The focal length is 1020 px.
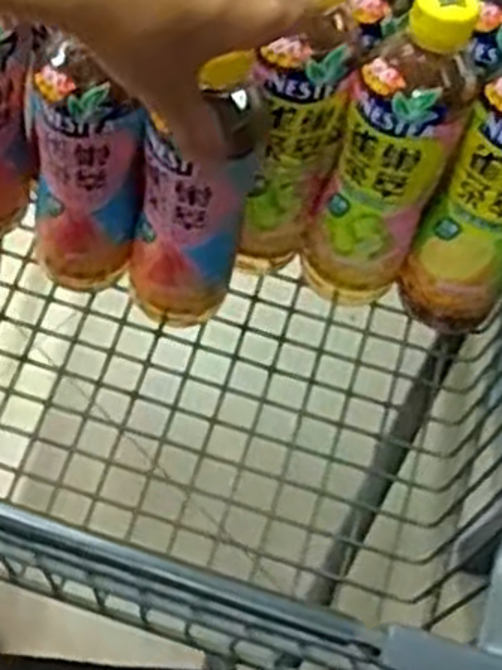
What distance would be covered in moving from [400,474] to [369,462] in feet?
0.065

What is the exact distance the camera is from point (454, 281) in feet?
2.123

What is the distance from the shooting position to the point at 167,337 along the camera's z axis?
2.157ft

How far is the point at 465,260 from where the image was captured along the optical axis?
635 mm

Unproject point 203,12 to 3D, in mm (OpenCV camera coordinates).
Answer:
(-19, -124, 392)

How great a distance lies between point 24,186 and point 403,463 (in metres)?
0.294

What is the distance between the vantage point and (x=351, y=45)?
1.883ft

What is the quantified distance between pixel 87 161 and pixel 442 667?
0.335 meters

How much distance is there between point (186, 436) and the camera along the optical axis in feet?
2.047

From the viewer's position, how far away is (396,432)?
64.2cm

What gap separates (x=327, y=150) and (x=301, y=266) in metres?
0.111

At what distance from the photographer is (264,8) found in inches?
16.28

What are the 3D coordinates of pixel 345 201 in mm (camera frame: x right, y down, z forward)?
(56, -80, 623)

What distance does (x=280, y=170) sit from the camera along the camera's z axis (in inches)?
24.27

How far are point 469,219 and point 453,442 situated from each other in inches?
5.32

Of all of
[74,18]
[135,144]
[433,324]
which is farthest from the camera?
[433,324]

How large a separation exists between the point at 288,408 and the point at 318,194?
134 millimetres

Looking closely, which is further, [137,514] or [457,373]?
[457,373]

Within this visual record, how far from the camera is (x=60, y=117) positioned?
0.526 metres

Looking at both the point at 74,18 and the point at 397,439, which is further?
the point at 397,439

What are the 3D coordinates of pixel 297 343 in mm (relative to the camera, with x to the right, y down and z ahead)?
(30, 6, 673)

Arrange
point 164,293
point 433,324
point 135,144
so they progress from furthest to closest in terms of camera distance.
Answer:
point 433,324, point 164,293, point 135,144

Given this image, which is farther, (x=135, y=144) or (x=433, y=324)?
(x=433, y=324)
